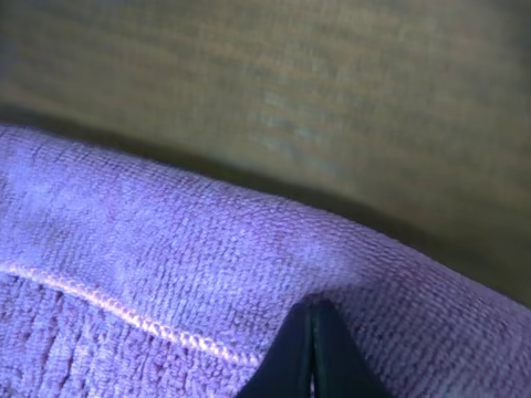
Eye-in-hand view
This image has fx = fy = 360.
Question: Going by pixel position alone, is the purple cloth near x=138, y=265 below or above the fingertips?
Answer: Above.

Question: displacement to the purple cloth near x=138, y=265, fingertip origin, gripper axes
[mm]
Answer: Left: 50 mm; up: 9 mm; forward: 15 mm.

